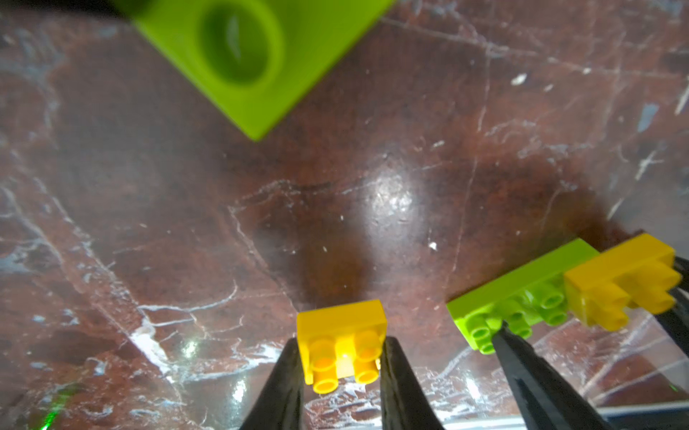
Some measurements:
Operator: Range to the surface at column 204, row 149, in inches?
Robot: Roughly 2.8 inches
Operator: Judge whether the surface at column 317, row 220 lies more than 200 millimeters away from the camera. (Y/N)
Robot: N
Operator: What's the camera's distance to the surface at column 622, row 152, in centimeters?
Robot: Roughly 8.6 centimeters
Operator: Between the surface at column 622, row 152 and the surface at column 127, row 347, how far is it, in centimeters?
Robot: Roughly 22.0 centimeters
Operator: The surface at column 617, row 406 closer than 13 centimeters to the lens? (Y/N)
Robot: N
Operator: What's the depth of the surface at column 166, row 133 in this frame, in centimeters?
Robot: Roughly 6.8 centimeters
